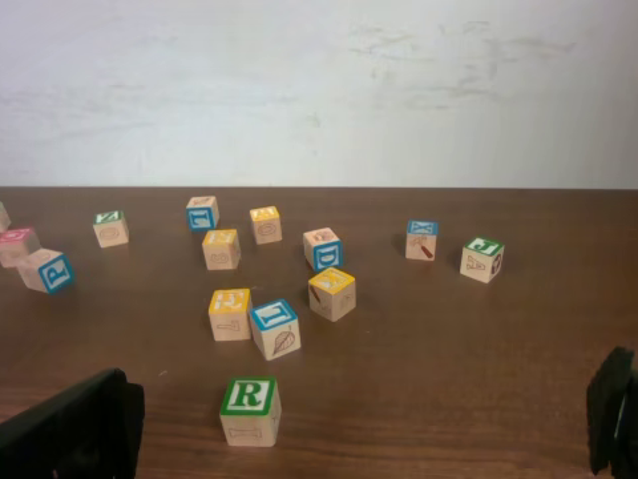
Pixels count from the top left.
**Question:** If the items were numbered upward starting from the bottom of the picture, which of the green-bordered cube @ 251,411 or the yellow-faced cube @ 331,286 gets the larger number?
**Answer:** the yellow-faced cube

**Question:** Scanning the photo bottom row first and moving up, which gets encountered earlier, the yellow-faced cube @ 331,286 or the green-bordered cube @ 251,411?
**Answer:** the green-bordered cube

